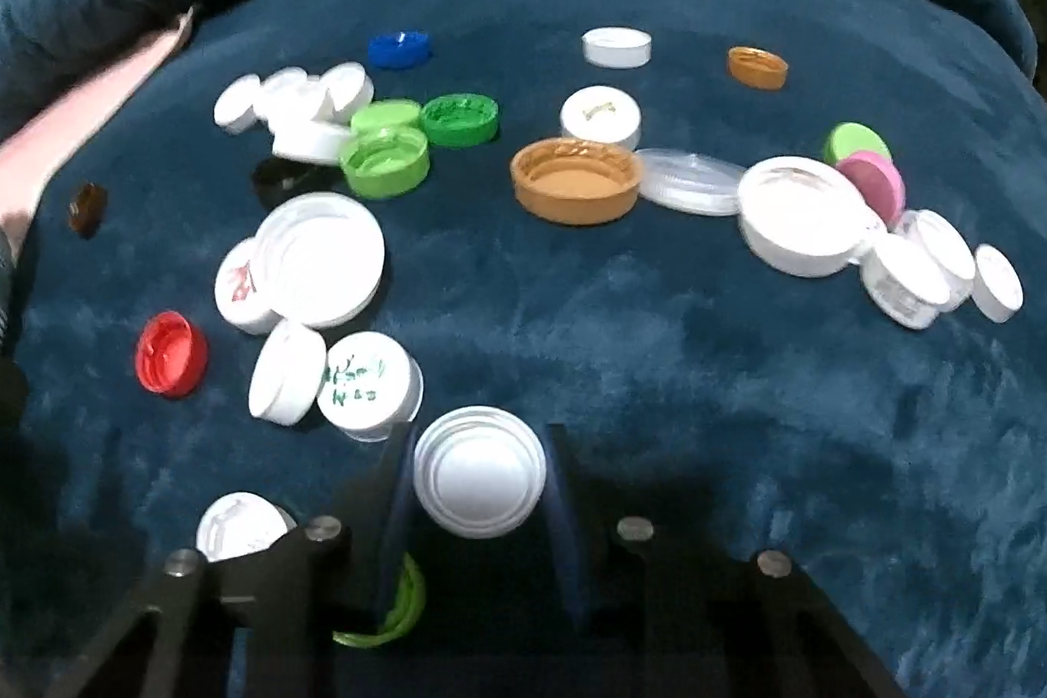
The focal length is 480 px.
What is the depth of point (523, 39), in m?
0.220
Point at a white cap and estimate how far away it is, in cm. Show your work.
Location: (480, 473)
Opposite edges: (480, 406), (480, 539)
Span in pixels = 539 - 406 = 133 px
True span: about 3.3 cm
Depth = focal length * true span / span in pixels = 480 * 3.3 / 133 = 11.9 cm
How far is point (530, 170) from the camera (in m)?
0.146
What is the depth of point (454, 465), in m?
0.113
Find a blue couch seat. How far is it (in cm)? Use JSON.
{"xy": [710, 337], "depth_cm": 11.7}
